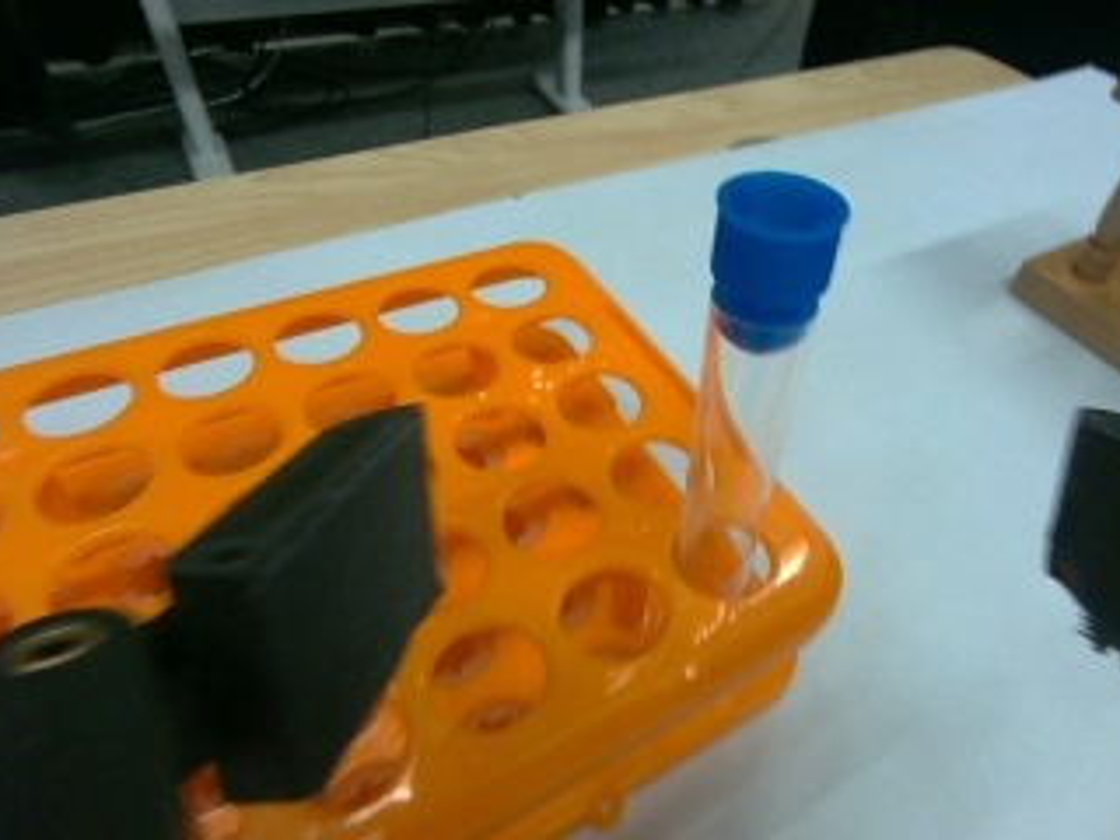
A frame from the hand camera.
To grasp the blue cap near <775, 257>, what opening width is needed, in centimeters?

It measures about 1.4 cm.

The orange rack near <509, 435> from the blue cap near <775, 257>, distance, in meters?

Roughly 0.081 m in a straight line.

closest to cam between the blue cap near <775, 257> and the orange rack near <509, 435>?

I'd say the blue cap.

